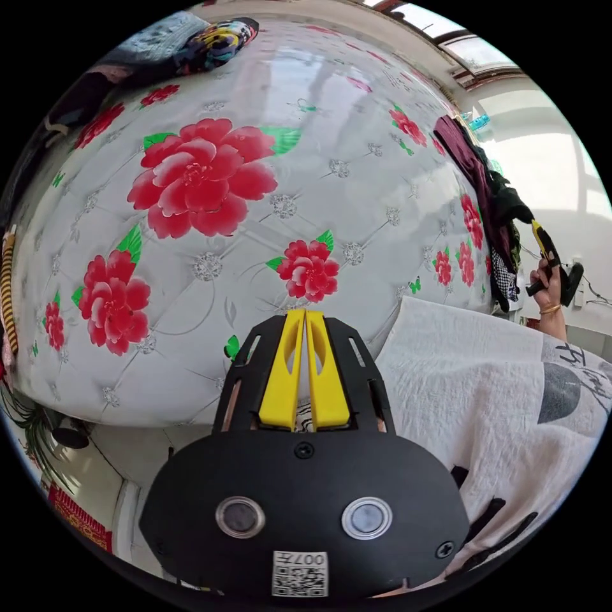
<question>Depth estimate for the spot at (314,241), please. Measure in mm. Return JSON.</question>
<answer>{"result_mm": 234}</answer>
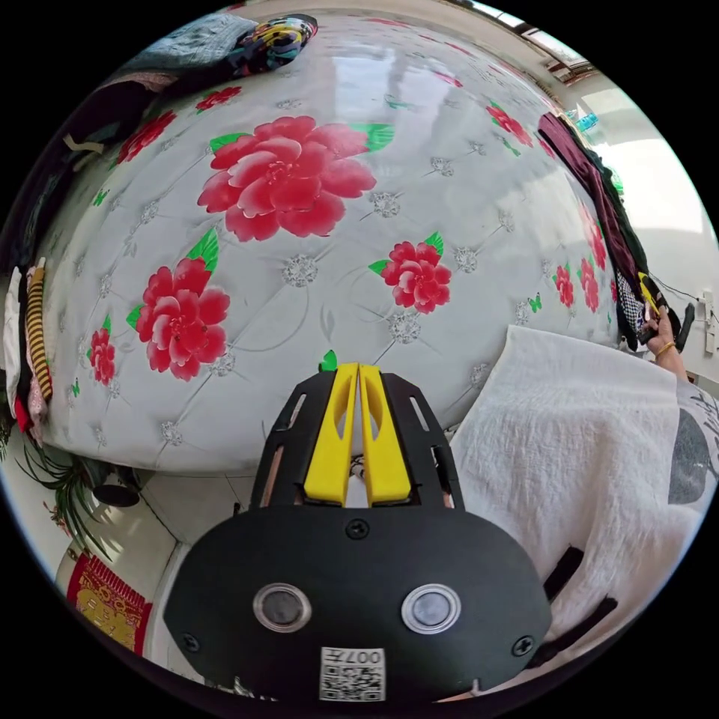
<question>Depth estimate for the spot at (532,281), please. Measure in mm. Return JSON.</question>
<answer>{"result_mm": 262}</answer>
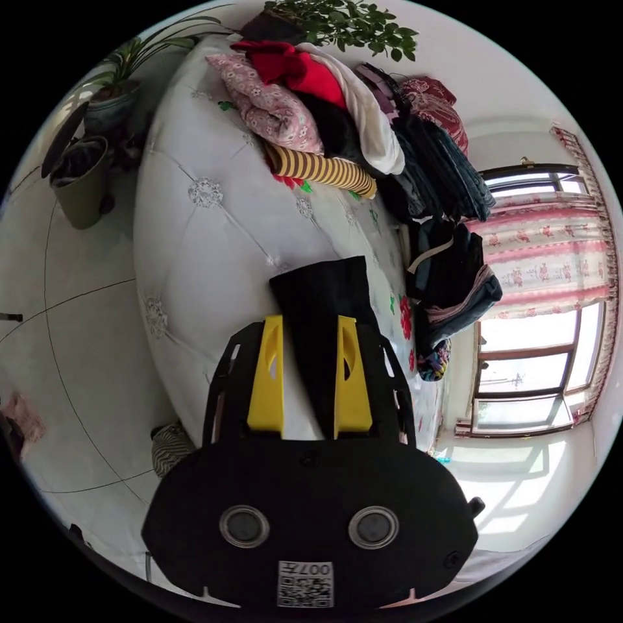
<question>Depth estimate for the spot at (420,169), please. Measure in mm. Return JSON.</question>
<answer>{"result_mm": 423}</answer>
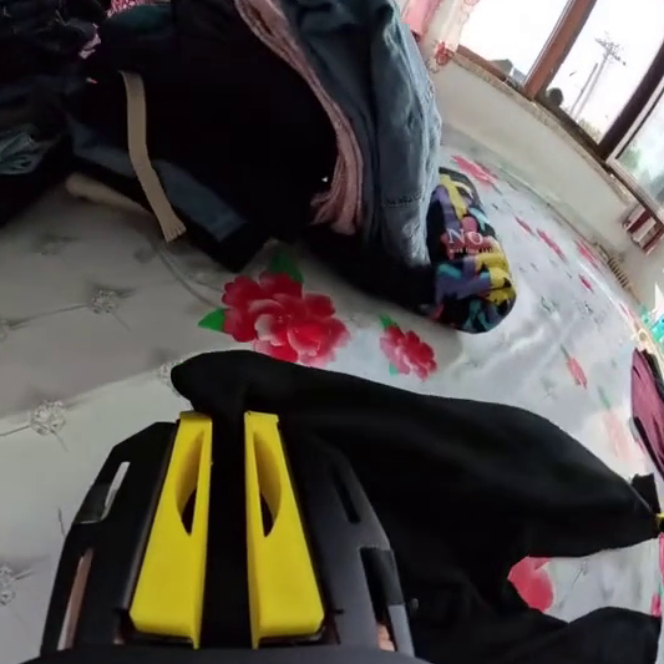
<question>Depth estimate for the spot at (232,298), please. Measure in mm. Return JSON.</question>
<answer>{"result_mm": 404}</answer>
